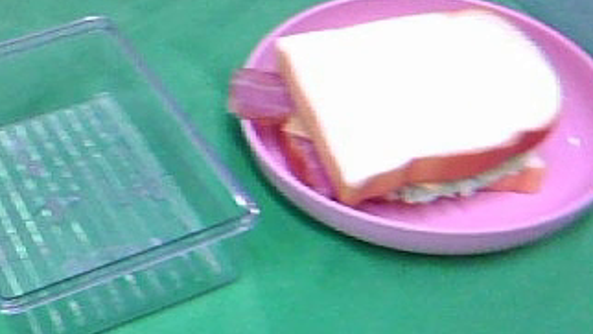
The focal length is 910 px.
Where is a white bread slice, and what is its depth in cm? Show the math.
Pixel: (437, 96)
Edge pixels: (304, 124), (549, 66)
Apparent size = sqrt((549 - 304)^2 + (124 - 66)^2) = 252 px
True size ≈ 13.6 cm
Depth = focal length * true size / apparent size = 910 * 13.6 / 252 = 49.1 cm
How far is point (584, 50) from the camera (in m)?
0.533
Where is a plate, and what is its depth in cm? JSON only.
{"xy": [584, 152], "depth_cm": 50.5}
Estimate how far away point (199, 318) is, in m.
0.452
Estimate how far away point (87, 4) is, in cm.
63.7
